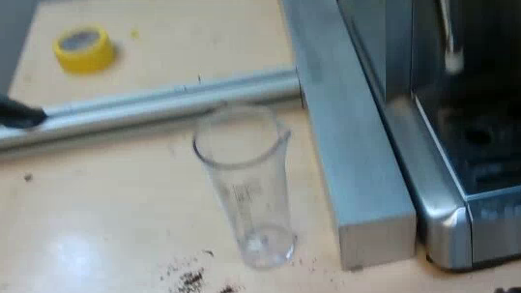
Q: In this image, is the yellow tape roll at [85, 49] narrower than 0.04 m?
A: No.
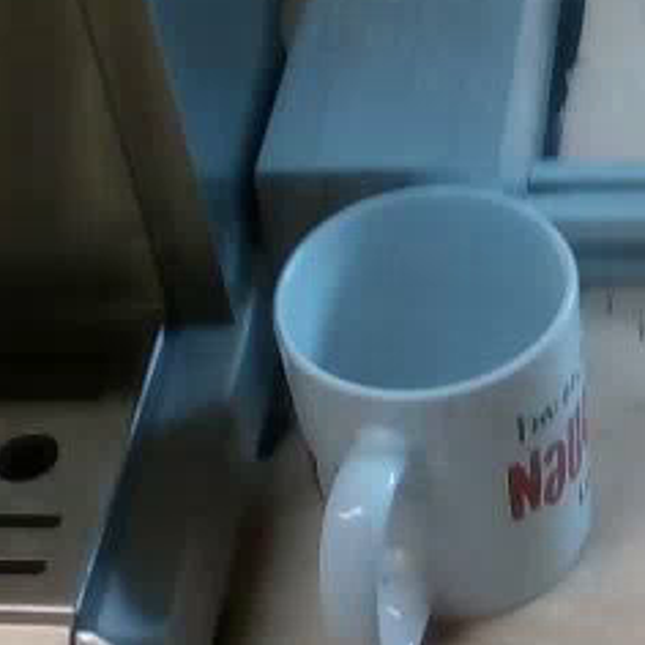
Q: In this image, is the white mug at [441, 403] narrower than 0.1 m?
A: Yes.
